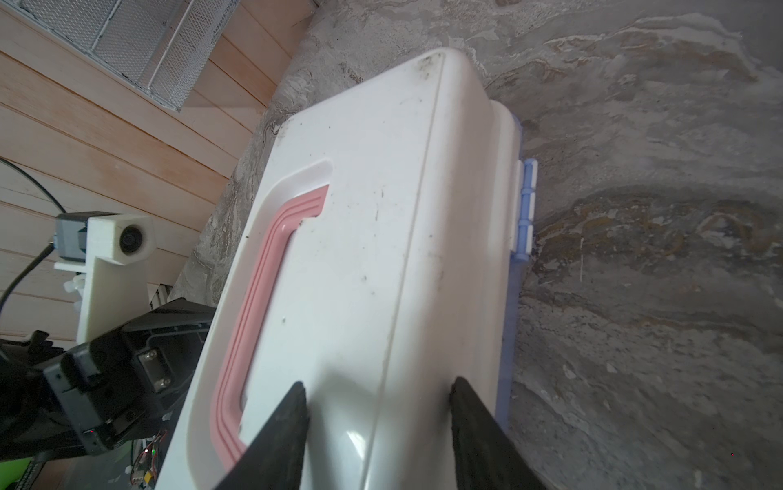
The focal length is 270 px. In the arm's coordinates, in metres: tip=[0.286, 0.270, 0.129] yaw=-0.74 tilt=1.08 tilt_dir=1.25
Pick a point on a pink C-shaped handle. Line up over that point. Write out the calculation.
Pink C-shaped handle: pixel (306, 206)
Going straight down, the gripper lands at: (369, 396)
Error right in the image ~ -0.037 m
Error up in the image ~ 0.085 m
Image right, in the arm's axes = (cos(yaw), sin(yaw)) = (cos(-0.74), sin(-0.74)) = (0.738, -0.674)
Image up, in the arm's axes = (-sin(yaw), cos(yaw)) = (0.674, 0.738)
Move = error right * image right + error up * image up = -0.037 * (0.738, -0.674) + 0.085 * (0.674, 0.738) = (0.030, 0.088) m
Target = tip + move = (0.286, 0.270) + (0.030, 0.088) = (0.316, 0.358) m
Distance to move = sqrt(0.030**2 + 0.088**2) = 0.093 m
Lined up to begin with (within 0.02 m)? 0.093 >= 0.02, so no
